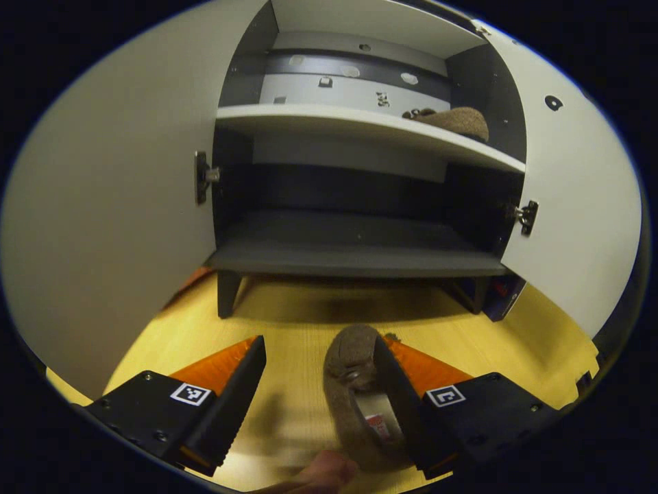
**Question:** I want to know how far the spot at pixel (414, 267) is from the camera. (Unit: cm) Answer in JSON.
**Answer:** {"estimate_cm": 25.9}

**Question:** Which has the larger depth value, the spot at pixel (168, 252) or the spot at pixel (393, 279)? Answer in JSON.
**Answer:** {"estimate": "spot at pixel (393, 279)"}

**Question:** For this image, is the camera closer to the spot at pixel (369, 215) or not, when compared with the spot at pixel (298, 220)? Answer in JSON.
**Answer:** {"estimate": false}

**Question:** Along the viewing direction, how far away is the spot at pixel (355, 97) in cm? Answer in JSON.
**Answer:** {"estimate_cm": 39.6}

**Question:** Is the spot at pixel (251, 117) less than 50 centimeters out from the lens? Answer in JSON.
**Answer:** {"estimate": true}

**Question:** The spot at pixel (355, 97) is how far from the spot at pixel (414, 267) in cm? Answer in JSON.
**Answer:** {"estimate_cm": 44.6}

